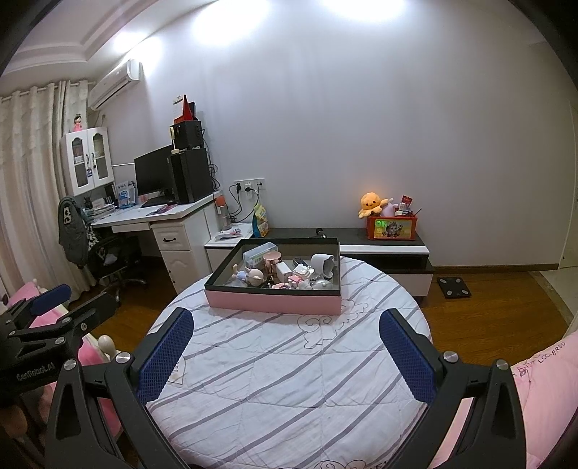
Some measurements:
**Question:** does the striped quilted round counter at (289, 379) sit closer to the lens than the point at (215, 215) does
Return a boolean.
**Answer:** True

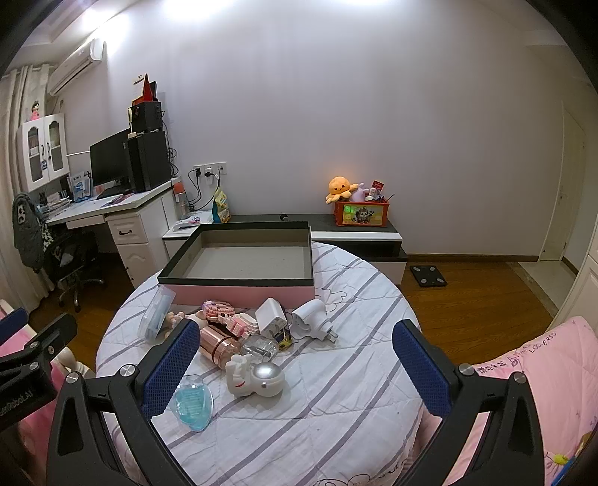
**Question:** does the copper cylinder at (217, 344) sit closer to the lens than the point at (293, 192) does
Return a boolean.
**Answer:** True

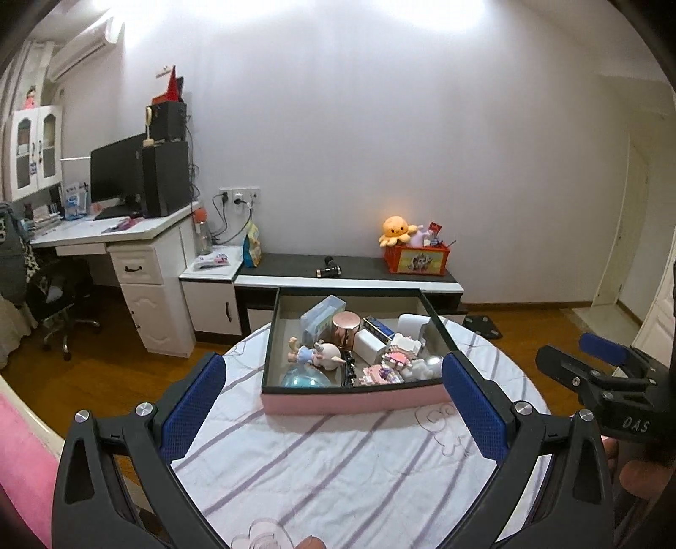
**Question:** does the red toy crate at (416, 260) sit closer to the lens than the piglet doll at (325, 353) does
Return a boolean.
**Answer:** False

